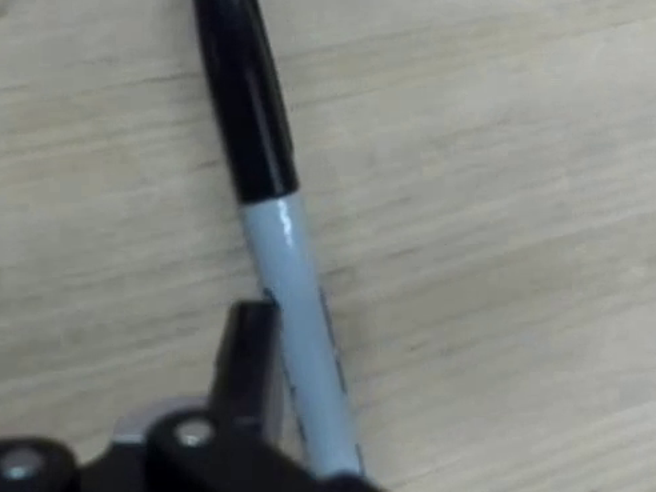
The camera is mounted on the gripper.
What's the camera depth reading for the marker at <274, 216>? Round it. ~20 centimeters
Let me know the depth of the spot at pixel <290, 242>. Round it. ~20 centimeters
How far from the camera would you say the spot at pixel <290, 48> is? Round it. ~20 centimeters
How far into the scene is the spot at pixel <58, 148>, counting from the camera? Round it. ~20 centimeters
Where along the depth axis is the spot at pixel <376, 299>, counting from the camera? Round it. ~21 centimeters
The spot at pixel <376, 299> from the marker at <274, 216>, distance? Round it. ~3 centimeters
